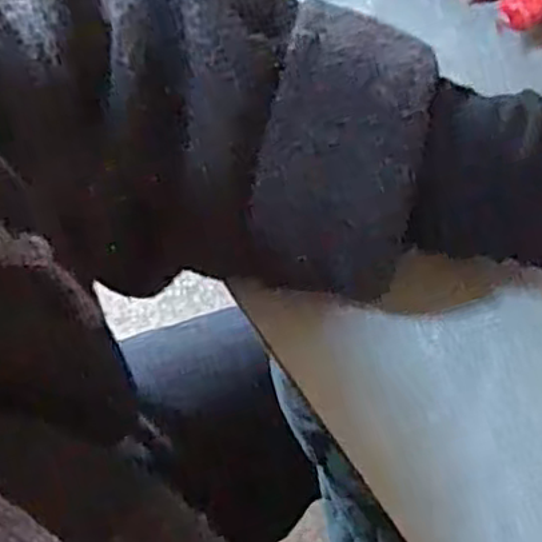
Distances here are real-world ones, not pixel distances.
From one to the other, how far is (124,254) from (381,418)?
5.08 inches

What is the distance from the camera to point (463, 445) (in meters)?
0.34

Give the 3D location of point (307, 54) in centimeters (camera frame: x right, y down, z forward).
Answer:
(1.4, -7.6, 30.0)

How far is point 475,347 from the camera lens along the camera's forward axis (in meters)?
0.36

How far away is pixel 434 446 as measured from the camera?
34.7 centimetres

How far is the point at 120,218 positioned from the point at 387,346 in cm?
12.6

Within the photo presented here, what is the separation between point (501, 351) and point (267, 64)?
0.522 ft

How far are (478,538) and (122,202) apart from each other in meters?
0.20

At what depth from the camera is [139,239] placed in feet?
1.14

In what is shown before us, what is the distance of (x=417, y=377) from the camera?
0.36m

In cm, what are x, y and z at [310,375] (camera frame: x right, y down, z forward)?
(1.8, 4.7, 36.5)

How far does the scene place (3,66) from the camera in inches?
11.37

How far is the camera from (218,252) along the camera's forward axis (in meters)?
0.35

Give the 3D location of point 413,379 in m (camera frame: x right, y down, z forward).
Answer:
(0.063, 0.049, 0.358)

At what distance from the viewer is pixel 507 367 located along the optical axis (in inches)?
13.86

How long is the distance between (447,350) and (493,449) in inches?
1.88

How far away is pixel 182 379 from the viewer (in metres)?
0.52
